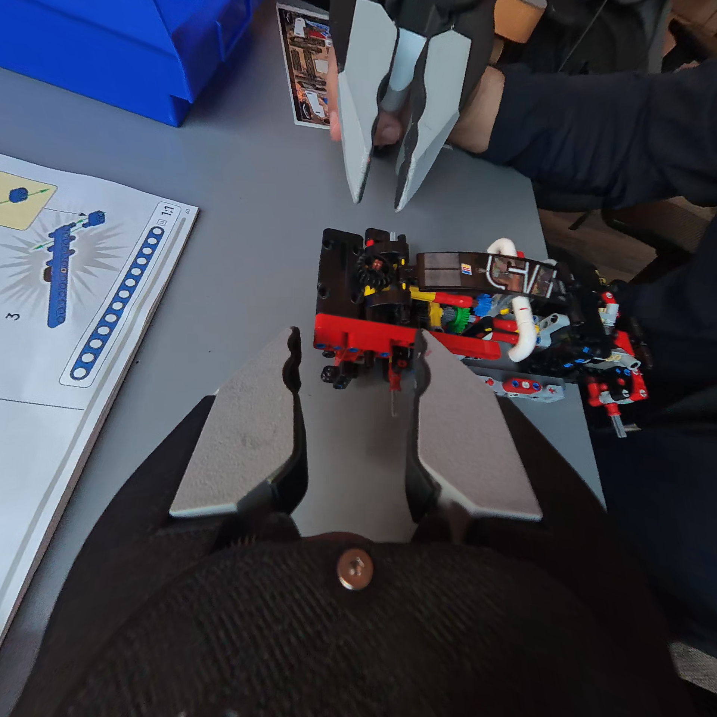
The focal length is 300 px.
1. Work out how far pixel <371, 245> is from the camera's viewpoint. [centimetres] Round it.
The camera is 16cm from pixel <371, 245>.
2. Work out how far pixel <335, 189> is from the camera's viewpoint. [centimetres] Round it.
The camera is 25cm from pixel <335, 189>.
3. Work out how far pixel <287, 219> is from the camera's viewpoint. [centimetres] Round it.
The camera is 22cm from pixel <287, 219>.
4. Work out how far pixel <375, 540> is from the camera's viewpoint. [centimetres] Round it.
The camera is 16cm from pixel <375, 540>.
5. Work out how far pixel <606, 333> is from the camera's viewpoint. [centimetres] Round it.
The camera is 18cm from pixel <606, 333>.
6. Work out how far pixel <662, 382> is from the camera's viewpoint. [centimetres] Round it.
The camera is 23cm from pixel <662, 382>.
